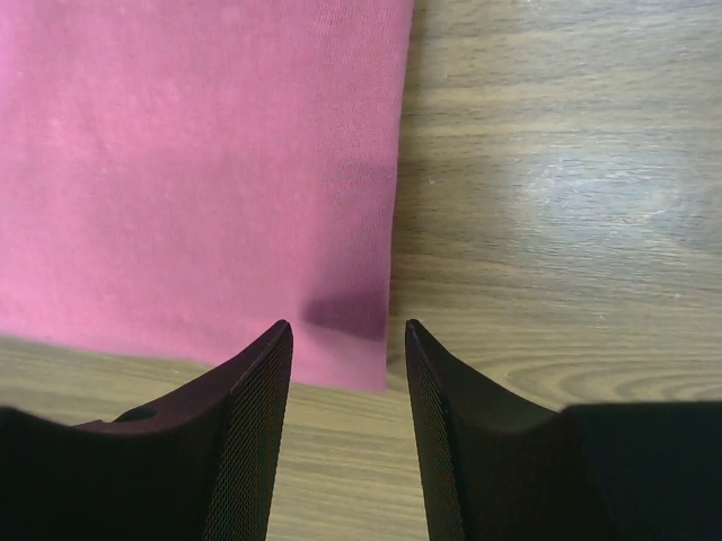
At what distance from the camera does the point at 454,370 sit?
10.0 cm

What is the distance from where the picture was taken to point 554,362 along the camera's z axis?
163mm

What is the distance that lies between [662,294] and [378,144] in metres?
0.104

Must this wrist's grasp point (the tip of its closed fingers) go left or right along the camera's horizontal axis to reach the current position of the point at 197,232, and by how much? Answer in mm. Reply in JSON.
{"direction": "left", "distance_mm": 53}

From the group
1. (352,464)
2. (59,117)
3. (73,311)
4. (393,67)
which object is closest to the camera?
(393,67)

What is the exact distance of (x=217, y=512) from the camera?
0.076m

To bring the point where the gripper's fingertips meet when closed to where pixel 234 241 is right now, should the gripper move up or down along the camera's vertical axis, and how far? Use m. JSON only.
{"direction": "up", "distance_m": 0.031}

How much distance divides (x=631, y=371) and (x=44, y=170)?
22.3cm

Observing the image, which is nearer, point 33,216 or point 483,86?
point 483,86

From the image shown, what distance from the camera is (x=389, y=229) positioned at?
5.73 inches

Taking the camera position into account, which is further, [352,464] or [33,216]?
[352,464]

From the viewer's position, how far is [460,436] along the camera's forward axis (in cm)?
6.5

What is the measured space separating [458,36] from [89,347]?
7.16 inches

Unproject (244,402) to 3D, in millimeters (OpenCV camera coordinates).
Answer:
(-25, 27, 91)

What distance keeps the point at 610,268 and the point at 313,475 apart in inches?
6.72

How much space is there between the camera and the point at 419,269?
15.5cm

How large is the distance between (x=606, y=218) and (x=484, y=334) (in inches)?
2.24

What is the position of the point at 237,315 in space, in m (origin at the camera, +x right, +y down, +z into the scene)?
(-0.048, 0.016, 0.169)

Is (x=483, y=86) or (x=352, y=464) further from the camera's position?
(x=352, y=464)

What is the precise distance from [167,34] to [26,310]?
0.429 feet

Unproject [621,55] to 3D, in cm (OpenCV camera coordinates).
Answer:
(6.6, -5.6, 11.3)

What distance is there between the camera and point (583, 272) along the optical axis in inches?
5.65

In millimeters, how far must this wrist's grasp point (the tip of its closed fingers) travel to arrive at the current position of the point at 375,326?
17

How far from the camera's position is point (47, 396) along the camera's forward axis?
0.236m

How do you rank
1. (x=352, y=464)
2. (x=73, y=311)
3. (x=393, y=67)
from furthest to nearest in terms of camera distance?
(x=352, y=464) > (x=73, y=311) > (x=393, y=67)

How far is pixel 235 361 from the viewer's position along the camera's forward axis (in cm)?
10.8

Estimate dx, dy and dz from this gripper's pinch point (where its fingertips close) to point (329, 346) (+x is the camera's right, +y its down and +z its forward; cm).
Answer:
(-0.7, 0.8, 2.0)
